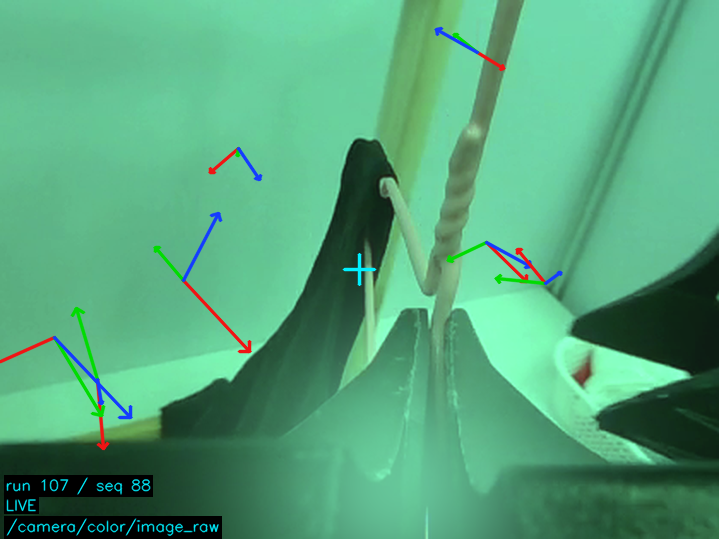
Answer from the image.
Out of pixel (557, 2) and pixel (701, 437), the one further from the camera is pixel (557, 2).
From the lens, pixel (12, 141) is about 63.7 centimetres away.
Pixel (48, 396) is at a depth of 80.6 centimetres.
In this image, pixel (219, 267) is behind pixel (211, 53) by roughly 16.3 centimetres.
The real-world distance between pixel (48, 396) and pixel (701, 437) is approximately 72.3 centimetres.
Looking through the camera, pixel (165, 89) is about 67.0 centimetres away.
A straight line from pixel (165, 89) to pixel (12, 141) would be 14.2 centimetres long.
